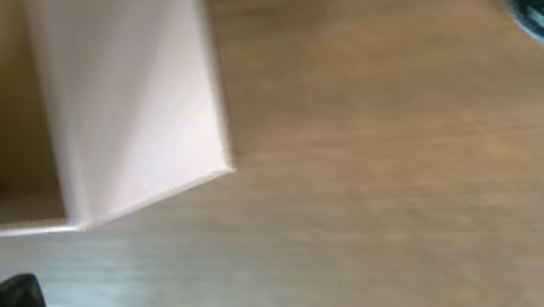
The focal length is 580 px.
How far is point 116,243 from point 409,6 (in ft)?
0.709

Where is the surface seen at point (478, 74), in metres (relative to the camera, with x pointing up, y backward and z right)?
(0.034, -0.241, 0.089)

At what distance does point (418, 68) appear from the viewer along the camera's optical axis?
0.253 m

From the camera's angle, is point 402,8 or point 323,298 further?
point 323,298

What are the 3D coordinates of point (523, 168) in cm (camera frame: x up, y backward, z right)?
(-0.7, -24.1, 10.8)

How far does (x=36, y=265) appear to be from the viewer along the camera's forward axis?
385 millimetres

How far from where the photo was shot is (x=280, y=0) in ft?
0.906

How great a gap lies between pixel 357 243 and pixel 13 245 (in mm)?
233

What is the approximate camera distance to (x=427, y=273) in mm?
269

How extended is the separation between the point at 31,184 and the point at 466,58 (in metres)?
0.268

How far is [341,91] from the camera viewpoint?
0.889 feet

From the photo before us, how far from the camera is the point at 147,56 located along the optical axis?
0.825ft

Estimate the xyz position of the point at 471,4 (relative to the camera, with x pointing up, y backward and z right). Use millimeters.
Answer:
(64, -237, 86)

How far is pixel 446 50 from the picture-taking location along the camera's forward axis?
0.805 feet

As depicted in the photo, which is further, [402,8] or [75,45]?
[402,8]

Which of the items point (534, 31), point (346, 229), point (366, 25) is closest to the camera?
point (534, 31)

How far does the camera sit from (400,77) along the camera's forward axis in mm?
257

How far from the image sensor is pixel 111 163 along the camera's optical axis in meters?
0.228

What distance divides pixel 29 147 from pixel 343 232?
0.202 metres

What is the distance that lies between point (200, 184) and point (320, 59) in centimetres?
9.6

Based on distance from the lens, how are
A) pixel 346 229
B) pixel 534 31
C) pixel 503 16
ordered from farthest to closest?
pixel 346 229 > pixel 503 16 > pixel 534 31

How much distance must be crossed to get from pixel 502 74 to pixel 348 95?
0.070 meters

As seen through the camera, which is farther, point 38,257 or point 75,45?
point 38,257
